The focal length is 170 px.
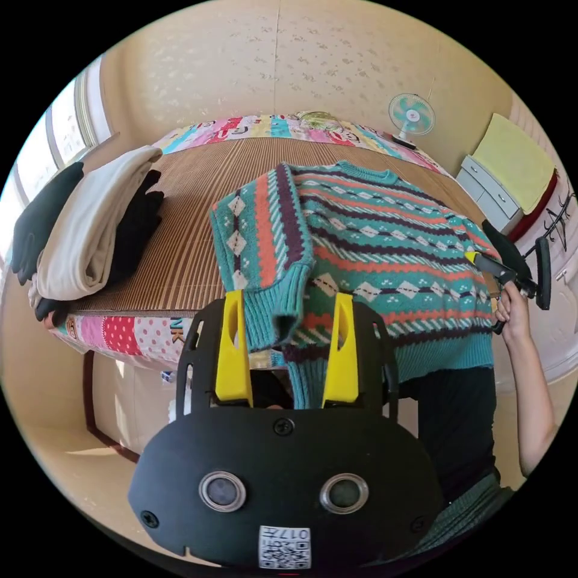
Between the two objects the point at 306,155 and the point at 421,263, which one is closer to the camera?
the point at 421,263

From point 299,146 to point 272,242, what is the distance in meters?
0.711

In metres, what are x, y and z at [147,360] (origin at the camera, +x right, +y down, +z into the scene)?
(-0.315, 0.144, 0.273)

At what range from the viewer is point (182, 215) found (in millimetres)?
369

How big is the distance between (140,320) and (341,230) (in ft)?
1.482

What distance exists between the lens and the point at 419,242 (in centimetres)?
35.4

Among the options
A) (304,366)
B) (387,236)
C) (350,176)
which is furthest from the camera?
(350,176)

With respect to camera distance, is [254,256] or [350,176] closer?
[254,256]

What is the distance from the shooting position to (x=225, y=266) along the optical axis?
0.965 ft

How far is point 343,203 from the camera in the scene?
1.316 feet

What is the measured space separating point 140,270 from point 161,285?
96 mm

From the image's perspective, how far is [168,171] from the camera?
0.517 m

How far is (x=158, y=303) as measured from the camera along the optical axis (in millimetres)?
259

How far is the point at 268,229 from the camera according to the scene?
1.058ft

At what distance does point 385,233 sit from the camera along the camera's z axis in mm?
359

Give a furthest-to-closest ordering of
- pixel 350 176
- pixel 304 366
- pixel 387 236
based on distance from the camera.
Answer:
pixel 350 176 → pixel 387 236 → pixel 304 366

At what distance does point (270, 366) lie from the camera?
10.28 inches

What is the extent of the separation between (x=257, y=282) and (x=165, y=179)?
2.251ft

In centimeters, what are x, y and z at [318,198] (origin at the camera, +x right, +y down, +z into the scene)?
(6.5, -23.0, 36.6)

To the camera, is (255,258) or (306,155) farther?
(306,155)

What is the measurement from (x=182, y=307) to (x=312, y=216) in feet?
1.016

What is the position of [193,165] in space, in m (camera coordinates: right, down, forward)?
(-0.419, -0.551, 0.523)

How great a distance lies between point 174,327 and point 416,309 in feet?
1.444
